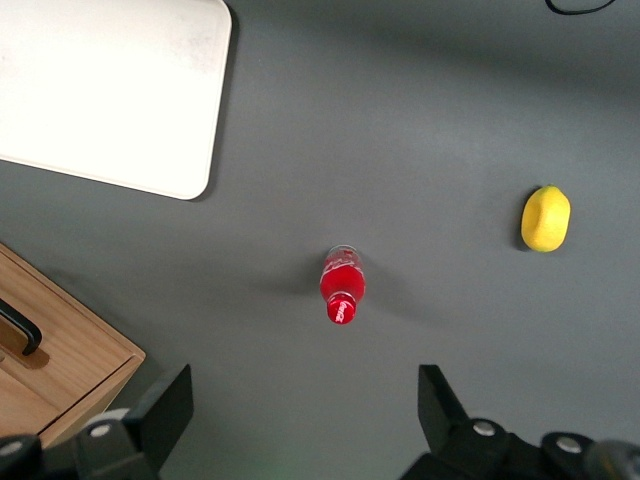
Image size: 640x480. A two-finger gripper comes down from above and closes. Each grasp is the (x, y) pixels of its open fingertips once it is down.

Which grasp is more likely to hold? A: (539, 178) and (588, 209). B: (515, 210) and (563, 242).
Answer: B

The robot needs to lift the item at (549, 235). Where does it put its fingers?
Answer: [[511, 216], [575, 218]]

